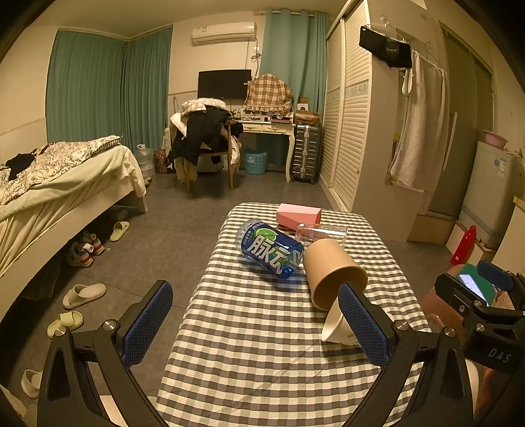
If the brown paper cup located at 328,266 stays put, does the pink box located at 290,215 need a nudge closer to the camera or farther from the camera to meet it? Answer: closer
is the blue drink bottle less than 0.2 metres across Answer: yes
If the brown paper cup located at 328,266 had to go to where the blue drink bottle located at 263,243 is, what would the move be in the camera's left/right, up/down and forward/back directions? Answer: 0.083 metres left / 0.024 metres up / 0.072 metres forward
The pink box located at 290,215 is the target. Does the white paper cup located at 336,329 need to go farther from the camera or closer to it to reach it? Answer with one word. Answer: farther
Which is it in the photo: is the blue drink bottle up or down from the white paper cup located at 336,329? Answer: up
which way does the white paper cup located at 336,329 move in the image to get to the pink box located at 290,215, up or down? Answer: up
